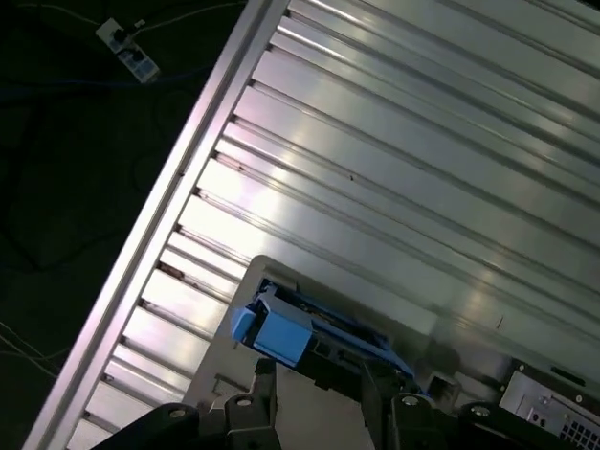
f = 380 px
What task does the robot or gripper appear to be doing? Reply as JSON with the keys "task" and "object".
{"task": "grasping or handling a part", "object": "blue and black part"}

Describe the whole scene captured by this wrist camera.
The camera looks down at a shiny, ribbed metal table set at an angle, with a dark floor to its left where a power strip and cables lie. Near the bottom, a blue and black part rests by a flat grey plate, close to the dark gripper fingers. Part of a metal device with a grid of holes shows in the lower right corner.

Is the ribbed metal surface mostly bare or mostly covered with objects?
Mostly bare

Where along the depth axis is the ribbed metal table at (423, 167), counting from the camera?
37.2 cm

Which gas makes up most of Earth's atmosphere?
Nitrogen

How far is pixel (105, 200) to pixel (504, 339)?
117.4 cm

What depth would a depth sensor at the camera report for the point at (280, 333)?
20.3 cm

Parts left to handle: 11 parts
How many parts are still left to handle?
11 parts

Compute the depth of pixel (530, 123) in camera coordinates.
37.1 cm

